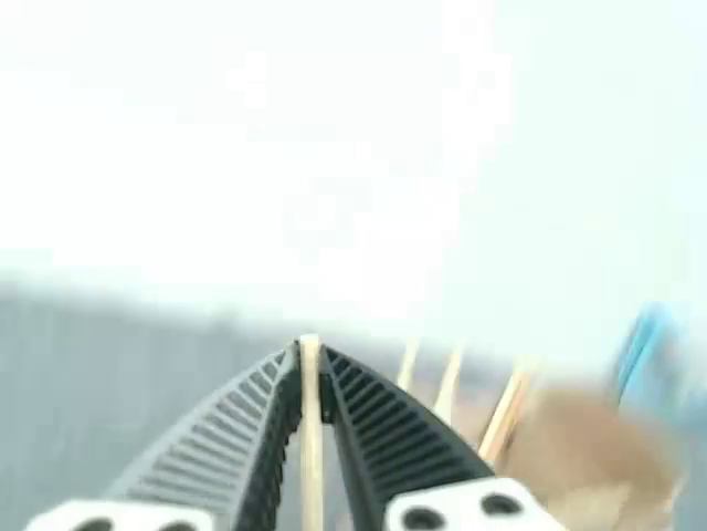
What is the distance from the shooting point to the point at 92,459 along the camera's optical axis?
1.118 feet

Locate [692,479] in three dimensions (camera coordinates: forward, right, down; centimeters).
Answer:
(50.0, 34.2, 21.3)

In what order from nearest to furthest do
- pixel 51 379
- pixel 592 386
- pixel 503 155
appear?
pixel 51 379, pixel 503 155, pixel 592 386

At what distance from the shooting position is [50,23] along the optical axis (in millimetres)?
362

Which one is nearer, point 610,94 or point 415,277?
point 610,94

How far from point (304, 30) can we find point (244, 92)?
6.9 cm

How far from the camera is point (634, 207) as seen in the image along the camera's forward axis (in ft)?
1.73

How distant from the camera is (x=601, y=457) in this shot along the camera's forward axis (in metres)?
0.49

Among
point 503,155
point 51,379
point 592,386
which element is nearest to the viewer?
point 51,379

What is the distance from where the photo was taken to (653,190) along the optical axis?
0.52 m

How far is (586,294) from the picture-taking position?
1.955ft

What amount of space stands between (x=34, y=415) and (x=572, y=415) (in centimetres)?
49.1

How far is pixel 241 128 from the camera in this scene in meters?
0.43

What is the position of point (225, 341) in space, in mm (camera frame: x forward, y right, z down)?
(467, -119, 68)

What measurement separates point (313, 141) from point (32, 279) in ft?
0.93

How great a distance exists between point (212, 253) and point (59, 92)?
0.618 feet

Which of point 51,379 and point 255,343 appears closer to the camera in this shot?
point 51,379

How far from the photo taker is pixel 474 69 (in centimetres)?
42.4

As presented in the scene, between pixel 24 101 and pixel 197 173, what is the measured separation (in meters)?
0.14

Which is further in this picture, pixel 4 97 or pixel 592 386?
pixel 592 386

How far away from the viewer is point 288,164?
18.04 inches

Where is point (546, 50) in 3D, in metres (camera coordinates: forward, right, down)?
(0.421, 0.162, -0.182)

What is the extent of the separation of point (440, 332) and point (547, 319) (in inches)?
5.46
